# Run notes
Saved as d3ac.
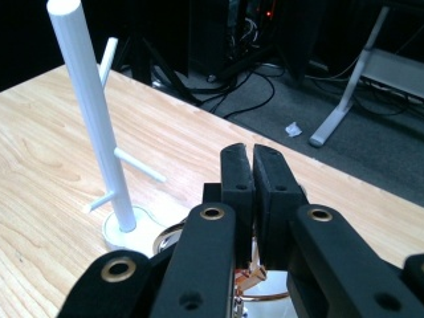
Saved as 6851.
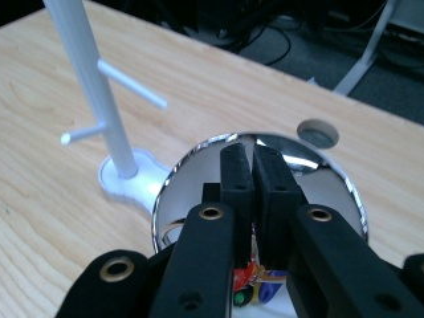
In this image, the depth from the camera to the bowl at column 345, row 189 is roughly 17.0 cm.
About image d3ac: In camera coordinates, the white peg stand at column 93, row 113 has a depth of 22.8 cm.
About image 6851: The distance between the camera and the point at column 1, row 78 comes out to 42.2 cm.
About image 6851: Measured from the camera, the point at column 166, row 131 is 34.9 cm away.
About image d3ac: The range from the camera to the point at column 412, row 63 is 125.9 cm.
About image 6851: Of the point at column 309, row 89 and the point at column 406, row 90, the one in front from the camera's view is the point at column 309, row 89.
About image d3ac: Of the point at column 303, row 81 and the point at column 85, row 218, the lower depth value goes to the point at column 85, row 218.
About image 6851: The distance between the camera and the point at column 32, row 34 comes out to 49.8 cm.
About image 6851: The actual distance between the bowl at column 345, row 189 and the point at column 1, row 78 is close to 47.4 cm.
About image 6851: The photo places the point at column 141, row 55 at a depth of 45.1 cm.
